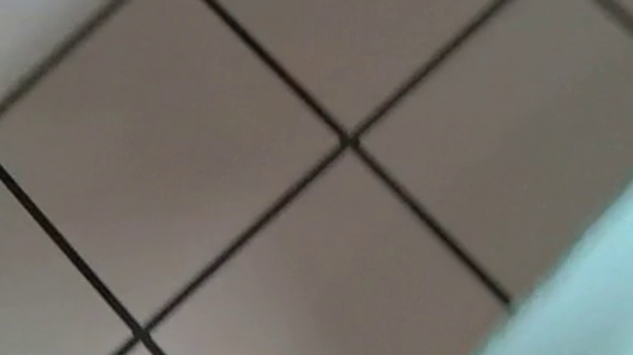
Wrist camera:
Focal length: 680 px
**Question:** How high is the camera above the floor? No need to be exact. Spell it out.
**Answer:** Twenty-three centimetres.

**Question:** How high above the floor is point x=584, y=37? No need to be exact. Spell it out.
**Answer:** Zero centimetres.

